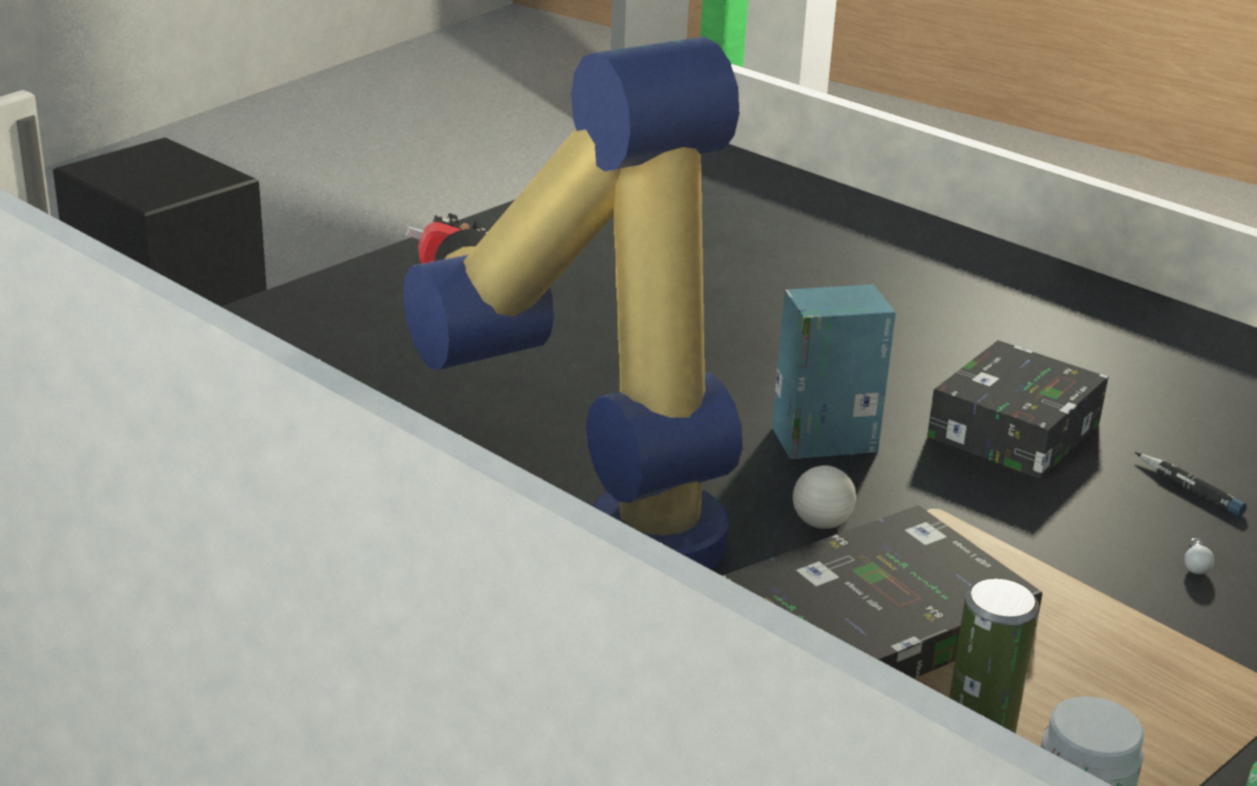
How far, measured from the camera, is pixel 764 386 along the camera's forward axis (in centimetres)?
180.5

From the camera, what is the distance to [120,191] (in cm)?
285.8

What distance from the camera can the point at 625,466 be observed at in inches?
57.00

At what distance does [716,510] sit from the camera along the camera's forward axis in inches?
60.15

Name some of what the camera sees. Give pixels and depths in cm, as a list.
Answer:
- bulb (1198,557): 151.7 cm
- jar (1097,739): 115.5 cm

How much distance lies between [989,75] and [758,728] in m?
4.133

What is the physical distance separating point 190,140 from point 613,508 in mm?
3238

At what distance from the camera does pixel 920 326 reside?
1942 millimetres

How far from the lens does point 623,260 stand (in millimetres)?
1404

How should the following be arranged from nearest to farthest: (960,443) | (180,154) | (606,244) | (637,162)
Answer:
(637,162) → (960,443) → (606,244) → (180,154)

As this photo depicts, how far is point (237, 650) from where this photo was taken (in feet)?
4.167

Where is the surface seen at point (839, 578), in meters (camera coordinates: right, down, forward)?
(0.176, 0.154, 1.442)

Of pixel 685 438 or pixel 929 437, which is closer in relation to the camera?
pixel 685 438

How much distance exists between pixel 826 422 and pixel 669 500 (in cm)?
25.5

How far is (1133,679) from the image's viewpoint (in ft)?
4.574

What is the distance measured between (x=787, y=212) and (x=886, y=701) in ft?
4.723

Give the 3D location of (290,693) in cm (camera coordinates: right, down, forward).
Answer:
(-24.2, 21.4, 123.6)

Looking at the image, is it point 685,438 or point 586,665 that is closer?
point 586,665
